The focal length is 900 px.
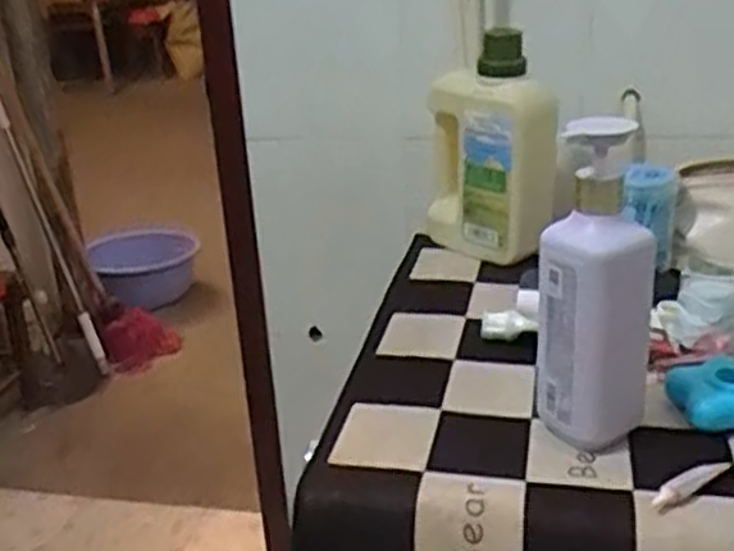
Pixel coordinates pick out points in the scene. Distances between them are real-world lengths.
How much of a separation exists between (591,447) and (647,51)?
2.006 ft

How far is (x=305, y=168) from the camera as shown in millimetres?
1297

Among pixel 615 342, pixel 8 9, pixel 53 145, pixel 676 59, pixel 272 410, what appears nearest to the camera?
pixel 615 342

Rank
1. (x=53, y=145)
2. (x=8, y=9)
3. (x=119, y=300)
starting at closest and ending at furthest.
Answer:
(x=8, y=9) < (x=53, y=145) < (x=119, y=300)

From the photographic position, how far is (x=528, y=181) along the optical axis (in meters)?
1.019

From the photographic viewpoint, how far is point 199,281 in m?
2.879

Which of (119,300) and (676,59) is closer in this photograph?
(676,59)

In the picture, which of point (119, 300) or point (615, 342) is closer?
point (615, 342)

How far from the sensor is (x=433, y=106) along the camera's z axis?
1.109m

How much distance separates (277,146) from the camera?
1.275 metres

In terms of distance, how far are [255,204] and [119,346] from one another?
1551mm

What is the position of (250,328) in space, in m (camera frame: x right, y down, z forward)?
(-0.189, 0.086, 1.451)

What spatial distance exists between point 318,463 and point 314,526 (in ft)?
0.202

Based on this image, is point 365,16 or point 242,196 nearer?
point 365,16

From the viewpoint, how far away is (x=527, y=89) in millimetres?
990

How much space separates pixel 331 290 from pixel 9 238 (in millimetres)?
1511

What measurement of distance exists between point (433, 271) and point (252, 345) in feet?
1.644

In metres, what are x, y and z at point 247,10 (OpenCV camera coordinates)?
(-0.155, -0.344, 1.167)

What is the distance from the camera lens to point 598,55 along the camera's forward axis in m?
1.139

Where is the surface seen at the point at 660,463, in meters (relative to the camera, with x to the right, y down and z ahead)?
(0.232, 0.148, 0.710)

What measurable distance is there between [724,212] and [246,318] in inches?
29.35

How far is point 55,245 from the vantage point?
2515 mm

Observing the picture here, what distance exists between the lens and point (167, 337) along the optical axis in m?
2.805
